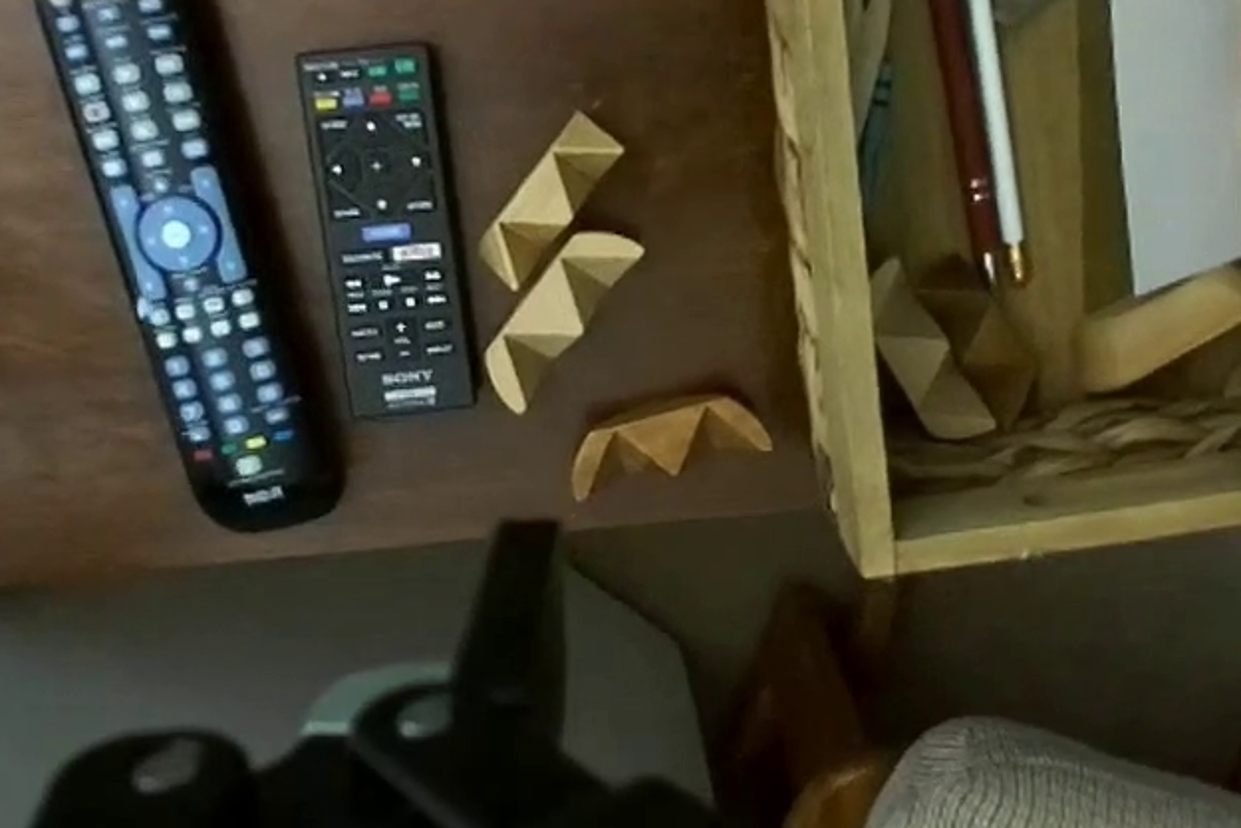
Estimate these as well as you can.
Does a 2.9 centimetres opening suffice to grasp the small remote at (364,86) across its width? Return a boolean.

False

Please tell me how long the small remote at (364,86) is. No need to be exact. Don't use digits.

Thirteen centimetres

